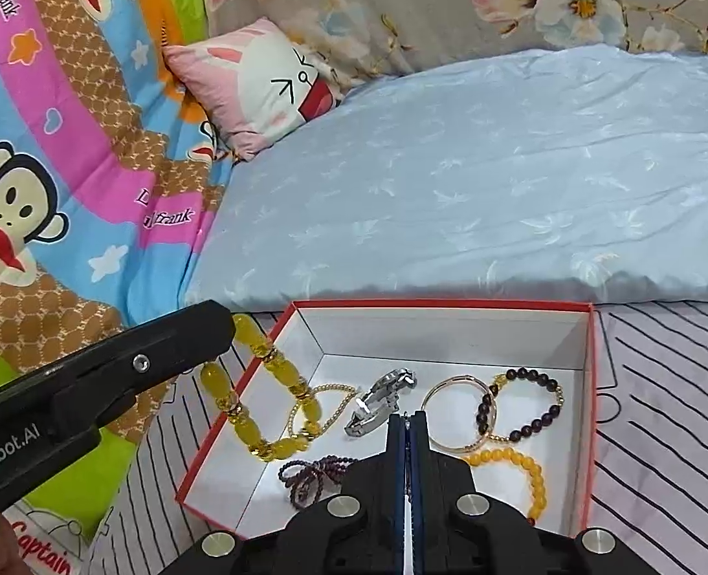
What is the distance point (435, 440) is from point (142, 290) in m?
0.425

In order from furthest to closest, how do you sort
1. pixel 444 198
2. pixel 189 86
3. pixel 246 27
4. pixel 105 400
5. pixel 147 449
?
pixel 246 27, pixel 189 86, pixel 444 198, pixel 147 449, pixel 105 400

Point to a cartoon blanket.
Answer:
(17, 165)

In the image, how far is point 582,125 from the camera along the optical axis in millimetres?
485

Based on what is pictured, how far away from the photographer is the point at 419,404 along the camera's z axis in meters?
0.281

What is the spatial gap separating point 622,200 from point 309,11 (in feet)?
3.043

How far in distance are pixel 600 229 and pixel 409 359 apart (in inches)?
7.97

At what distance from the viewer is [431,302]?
269mm

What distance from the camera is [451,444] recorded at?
24.6cm

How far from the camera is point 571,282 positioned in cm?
27.7

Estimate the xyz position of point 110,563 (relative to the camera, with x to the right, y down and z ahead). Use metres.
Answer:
(-0.233, 0.235, 0.248)

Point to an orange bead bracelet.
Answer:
(519, 469)

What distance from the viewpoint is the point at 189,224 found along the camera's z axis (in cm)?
55.6

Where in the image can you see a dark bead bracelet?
(525,404)

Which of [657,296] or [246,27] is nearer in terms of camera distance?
[657,296]

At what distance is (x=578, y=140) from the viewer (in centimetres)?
44.8

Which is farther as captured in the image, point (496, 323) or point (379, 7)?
point (379, 7)

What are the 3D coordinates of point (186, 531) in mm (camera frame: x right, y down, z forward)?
(-142, 188, 259)

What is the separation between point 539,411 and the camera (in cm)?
23.7

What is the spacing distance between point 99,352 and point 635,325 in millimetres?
328

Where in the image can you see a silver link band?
[380,401]
